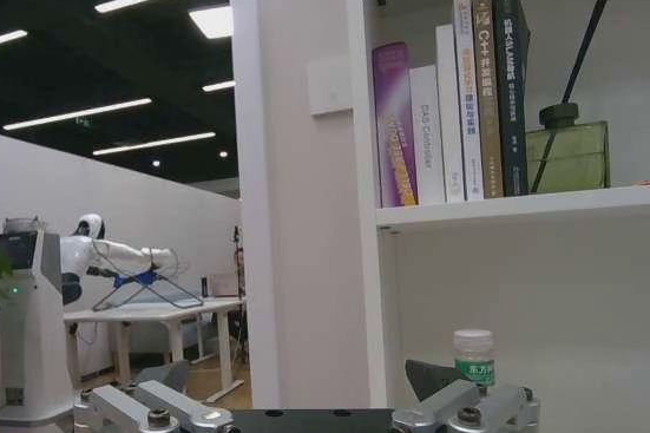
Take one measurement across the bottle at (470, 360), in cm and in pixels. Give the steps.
True size ≈ 3.9 cm
Endpoints: (456, 361), (494, 360)
Size in the image = √((494 − 456)² + (361 − 360)²) = 38 px
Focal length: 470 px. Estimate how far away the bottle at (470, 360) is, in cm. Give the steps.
Depth = focal length × true size ÷ size in the image = 470 × 3.9 ÷ 38 = 48.2 cm
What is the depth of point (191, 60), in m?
6.198
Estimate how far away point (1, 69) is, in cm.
619.3
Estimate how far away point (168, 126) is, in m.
7.050
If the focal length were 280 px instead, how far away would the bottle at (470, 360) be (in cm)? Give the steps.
Depth = focal length × true size ÷ size in the image = 280 × 3.9 ÷ 38 = 28.7 cm
